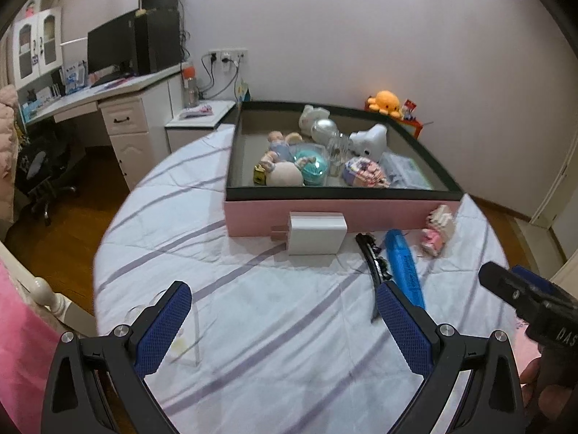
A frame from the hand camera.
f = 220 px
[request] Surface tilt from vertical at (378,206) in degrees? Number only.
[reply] 3
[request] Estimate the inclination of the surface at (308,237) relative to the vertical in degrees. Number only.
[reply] 7
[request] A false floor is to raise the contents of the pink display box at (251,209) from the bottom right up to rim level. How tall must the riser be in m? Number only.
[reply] 0.051
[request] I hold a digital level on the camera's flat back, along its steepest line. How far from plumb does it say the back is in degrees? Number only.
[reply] 46
